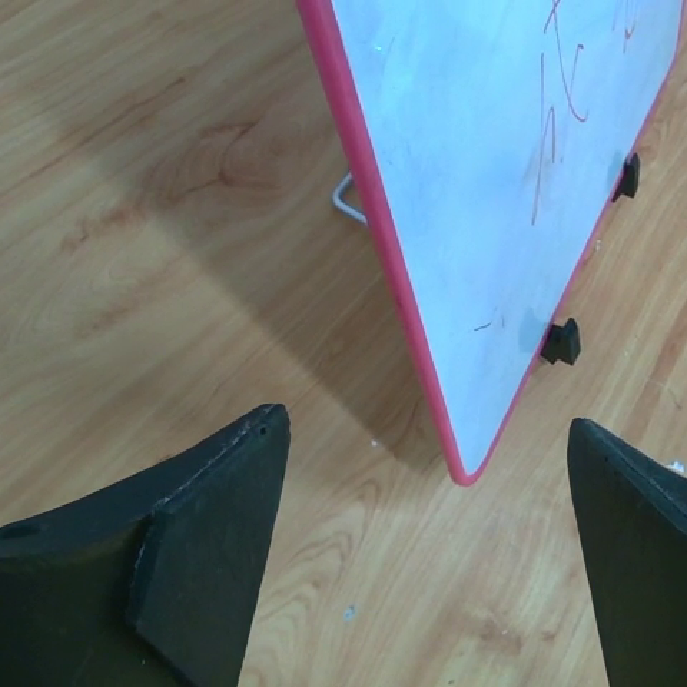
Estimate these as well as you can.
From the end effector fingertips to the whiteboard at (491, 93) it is 11.9cm.
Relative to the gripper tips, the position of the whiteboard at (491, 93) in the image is higher.
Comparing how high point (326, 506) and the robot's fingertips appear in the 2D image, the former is lower.
